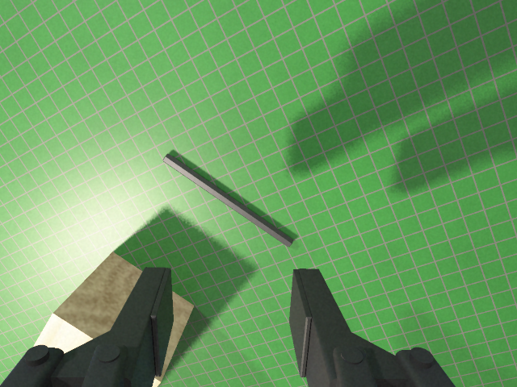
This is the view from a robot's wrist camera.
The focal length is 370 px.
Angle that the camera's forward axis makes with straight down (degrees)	21
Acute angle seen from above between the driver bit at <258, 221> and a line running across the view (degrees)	35
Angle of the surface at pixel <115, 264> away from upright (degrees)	0
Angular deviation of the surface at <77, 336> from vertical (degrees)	90
